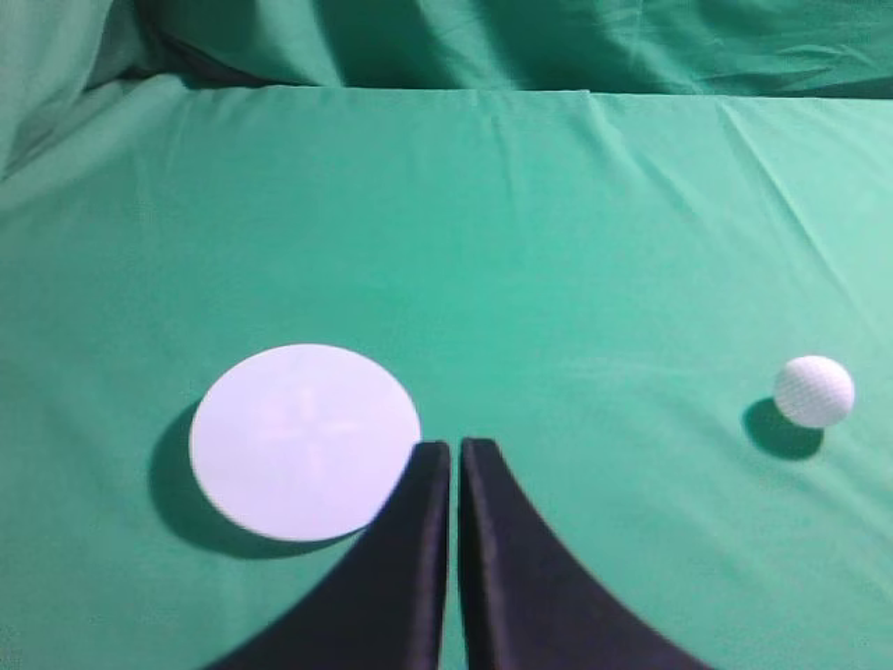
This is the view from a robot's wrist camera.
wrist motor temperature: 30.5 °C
In gripper-forward terms, how far away is the plate @ column 304, row 440 from the tips? Roughly is fine. about 21 cm
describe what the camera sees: A flat white disc and a small white dimpled ball sit on a green cloth, with dark gripper fingers reaching in from the bottom edge.
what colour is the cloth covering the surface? The cloth is green.
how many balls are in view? There is one ball in view.
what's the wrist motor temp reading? 30.5 °C
what's the side-to-side gap from the fingers to the plate @ column 304, row 440
Roughly is fine. left: 8 cm
